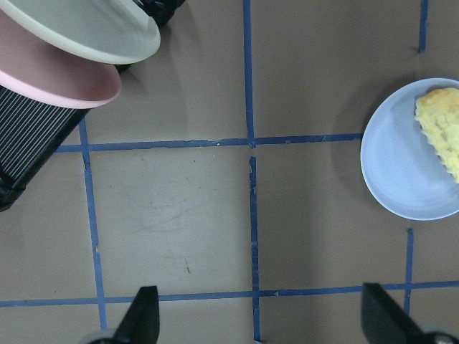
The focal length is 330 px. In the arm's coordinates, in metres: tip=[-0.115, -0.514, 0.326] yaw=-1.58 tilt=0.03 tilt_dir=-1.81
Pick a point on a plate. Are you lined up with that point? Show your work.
Plate: pixel (405, 175)
Spot straight below the gripper: (235, 185)
Gap right in the image ≈ 0.251 m
Gap up in the image ≈ 0.007 m
Image right, in the arm's axes = (cos(yaw), sin(yaw)) = (cos(-1.58), sin(-1.58)) = (-0.009, -1.000)
Image up, in the arm's axes = (-sin(yaw), cos(yaw)) = (1.000, -0.009)
Move = gap right · image right + gap up · image up = 0.251 · (-0.009, -1.000) + 0.007 · (1.000, -0.009) = (0.005, -0.251) m
New position = tip + move = (-0.115, -0.514) + (0.005, -0.251) = (-0.110, -0.765) m
Length of the move = √(0.005² + (-0.251)²) = 0.251 m
Lined up (within 0.02 m)? 0.251 ≥ 0.02, so no
